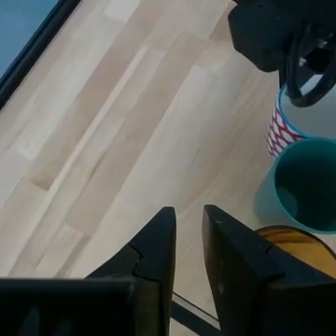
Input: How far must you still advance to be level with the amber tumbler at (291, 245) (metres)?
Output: approx. 0.116 metres
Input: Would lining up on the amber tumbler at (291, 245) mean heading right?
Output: yes
